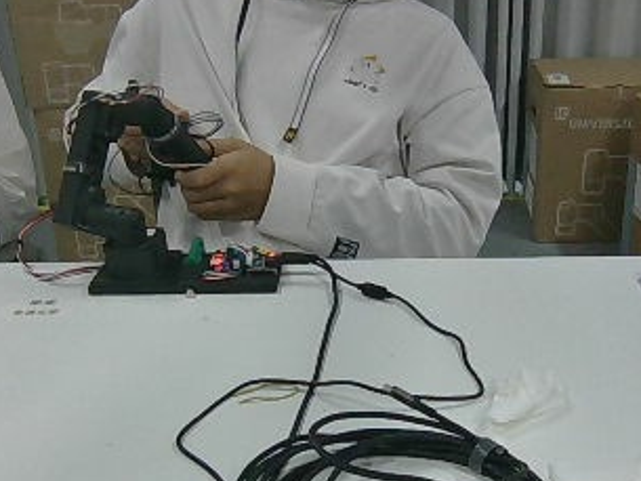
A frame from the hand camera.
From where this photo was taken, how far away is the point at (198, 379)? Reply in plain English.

Roughly 85.2 cm.

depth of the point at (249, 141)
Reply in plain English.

The depth is 127.3 cm.

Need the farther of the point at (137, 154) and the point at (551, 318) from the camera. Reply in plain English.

I think the point at (137, 154).

